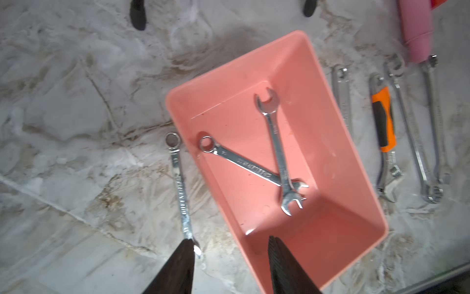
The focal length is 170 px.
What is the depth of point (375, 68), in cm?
28.3
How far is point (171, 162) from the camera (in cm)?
21.9
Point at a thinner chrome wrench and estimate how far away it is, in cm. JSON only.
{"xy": [392, 69], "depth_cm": 28.9}
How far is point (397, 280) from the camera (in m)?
0.291
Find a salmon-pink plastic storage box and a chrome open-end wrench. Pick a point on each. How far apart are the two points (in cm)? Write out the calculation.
Salmon-pink plastic storage box: at (330, 232), depth ≈ 22.3 cm
Chrome open-end wrench: at (172, 139), depth ≈ 21.9 cm
Difference across the image ≈ 24.3 cm
Depth difference = 22.3 - 21.9 = 0.4 cm
Straight-line distance = √(difference across the image² + depth difference²) = √(24.3² + 0.4²) = 24.3 cm
